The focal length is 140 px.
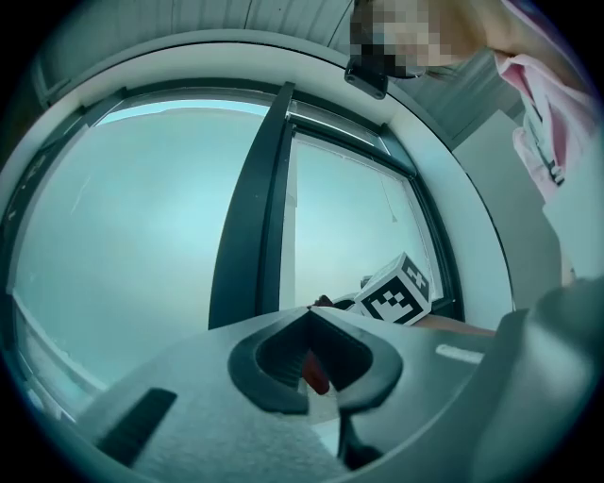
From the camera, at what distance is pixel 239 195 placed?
0.287 m

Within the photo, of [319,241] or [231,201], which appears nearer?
[231,201]

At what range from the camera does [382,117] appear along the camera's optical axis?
0.943 metres

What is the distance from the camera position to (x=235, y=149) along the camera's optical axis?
0.450 m

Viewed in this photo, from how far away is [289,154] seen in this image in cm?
42.8

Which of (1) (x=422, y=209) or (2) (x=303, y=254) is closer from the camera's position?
(2) (x=303, y=254)

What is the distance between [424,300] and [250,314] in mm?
247

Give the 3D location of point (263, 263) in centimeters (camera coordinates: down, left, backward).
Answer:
(4.7, 8.3, -28.0)

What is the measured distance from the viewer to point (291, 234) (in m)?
0.423

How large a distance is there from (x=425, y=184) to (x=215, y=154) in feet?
3.638

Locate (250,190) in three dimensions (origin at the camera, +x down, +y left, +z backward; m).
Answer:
(-0.114, 0.122, -0.301)

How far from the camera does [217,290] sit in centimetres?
21.2

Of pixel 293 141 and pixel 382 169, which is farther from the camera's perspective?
pixel 382 169

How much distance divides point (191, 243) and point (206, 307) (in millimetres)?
162

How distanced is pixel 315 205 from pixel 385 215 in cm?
35.6

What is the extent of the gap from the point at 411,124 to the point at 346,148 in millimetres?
763

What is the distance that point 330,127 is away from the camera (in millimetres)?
559

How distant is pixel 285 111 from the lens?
0.492 m

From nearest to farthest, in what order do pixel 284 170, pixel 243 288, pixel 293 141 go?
pixel 243 288 < pixel 284 170 < pixel 293 141

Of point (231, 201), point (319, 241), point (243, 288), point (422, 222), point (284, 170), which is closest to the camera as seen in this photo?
point (243, 288)

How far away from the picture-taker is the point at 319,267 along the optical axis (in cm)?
41.6

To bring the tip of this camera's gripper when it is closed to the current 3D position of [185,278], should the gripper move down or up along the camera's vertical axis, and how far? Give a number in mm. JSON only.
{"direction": "down", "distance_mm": 38}

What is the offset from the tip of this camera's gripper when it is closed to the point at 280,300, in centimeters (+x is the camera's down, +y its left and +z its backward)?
(10.0, 7.0, -23.7)

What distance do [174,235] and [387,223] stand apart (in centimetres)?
78.0

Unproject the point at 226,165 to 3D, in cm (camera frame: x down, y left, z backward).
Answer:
(-25.5, 26.4, -41.6)

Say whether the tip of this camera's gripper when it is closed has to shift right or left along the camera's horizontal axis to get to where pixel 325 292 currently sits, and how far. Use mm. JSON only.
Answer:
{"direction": "right", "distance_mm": 50}

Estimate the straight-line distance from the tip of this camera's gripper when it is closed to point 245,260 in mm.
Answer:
179
